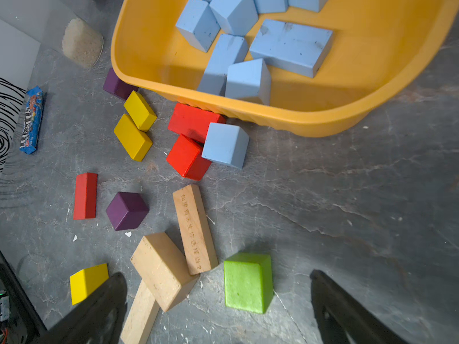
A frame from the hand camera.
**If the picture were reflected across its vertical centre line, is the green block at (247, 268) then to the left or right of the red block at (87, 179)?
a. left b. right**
a.

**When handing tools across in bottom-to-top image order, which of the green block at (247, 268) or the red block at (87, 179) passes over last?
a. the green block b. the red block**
b.

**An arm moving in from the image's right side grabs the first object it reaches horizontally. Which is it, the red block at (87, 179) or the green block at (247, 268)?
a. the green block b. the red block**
a.

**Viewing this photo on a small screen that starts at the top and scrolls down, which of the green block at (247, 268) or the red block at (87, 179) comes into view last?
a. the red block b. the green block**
b.

